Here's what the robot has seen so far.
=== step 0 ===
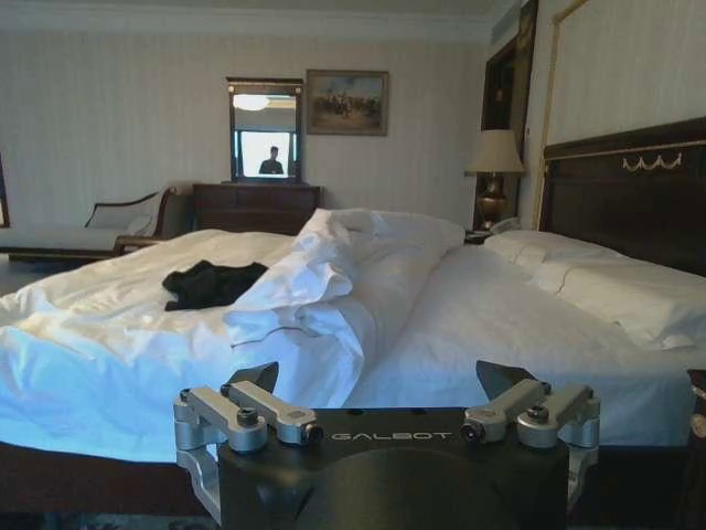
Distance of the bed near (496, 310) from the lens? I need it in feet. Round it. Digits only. 4
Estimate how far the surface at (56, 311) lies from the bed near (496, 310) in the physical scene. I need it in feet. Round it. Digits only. 4
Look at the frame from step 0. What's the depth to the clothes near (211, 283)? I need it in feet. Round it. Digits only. 4
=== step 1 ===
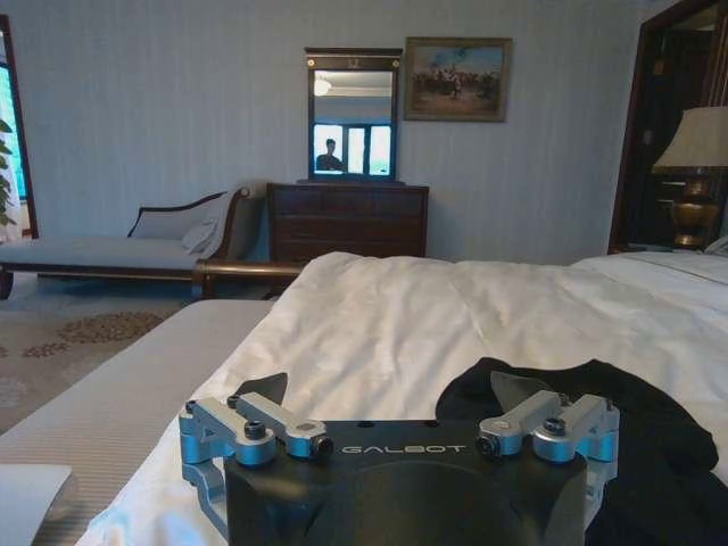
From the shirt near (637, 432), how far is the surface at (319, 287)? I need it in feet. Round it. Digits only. 3
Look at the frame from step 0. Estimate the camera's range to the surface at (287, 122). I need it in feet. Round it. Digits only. 14
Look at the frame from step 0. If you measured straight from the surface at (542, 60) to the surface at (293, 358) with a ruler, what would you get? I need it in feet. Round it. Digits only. 10
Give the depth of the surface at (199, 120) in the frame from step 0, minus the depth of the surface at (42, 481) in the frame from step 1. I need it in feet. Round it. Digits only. 12
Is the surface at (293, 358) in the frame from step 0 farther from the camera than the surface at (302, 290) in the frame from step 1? no
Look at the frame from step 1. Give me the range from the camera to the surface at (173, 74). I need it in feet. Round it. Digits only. 11
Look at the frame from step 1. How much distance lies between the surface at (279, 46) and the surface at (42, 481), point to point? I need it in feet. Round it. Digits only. 11
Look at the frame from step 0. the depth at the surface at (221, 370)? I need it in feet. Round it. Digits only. 3
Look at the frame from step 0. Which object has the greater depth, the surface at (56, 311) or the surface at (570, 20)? surface at (570, 20)
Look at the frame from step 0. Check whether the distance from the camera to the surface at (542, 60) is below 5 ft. no
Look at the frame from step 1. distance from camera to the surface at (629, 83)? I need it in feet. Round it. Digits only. 11
